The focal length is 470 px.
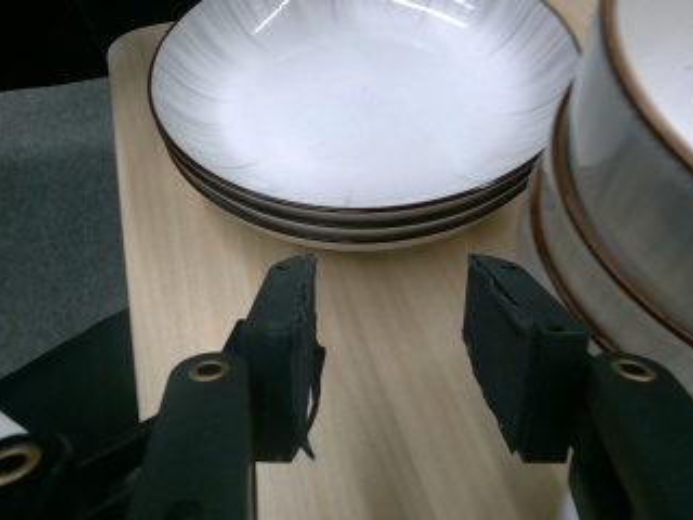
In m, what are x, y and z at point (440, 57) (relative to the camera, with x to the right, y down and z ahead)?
(0.050, -0.108, 0.250)

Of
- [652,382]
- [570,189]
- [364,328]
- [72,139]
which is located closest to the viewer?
[652,382]

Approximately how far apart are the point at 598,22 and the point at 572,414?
0.233ft

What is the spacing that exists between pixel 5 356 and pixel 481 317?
1000 millimetres

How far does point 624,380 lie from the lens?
66mm

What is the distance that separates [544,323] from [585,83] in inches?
2.06

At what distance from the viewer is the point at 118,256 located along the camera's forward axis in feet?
3.146

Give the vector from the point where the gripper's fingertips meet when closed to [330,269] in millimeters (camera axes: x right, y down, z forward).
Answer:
(-16, -2, 85)

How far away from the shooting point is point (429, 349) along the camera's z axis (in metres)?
0.176

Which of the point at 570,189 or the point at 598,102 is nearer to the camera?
the point at 598,102

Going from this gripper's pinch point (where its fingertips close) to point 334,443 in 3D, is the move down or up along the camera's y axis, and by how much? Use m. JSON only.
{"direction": "down", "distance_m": 0.055}

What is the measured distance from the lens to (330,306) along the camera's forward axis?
0.187m

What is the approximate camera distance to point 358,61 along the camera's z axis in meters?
0.252

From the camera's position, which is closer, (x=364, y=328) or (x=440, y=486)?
(x=440, y=486)

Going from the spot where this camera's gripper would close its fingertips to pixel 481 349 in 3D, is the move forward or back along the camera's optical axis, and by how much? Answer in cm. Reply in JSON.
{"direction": "back", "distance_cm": 2.1}

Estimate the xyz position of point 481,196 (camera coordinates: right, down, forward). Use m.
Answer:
(0.046, -0.022, 0.161)

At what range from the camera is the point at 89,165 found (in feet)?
3.614

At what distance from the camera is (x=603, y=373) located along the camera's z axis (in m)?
0.067

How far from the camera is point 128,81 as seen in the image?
27.4cm

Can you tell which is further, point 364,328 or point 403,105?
point 403,105

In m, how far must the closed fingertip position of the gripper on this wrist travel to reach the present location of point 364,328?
0.072

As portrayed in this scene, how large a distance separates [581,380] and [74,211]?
115.2cm

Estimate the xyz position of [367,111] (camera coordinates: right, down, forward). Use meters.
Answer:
(0.010, -0.074, 0.233)

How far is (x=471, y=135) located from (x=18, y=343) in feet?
3.086

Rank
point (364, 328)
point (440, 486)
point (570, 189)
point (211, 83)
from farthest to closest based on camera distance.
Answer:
point (211, 83) → point (364, 328) → point (440, 486) → point (570, 189)

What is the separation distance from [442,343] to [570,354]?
0.107 metres

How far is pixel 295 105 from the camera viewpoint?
0.236 metres
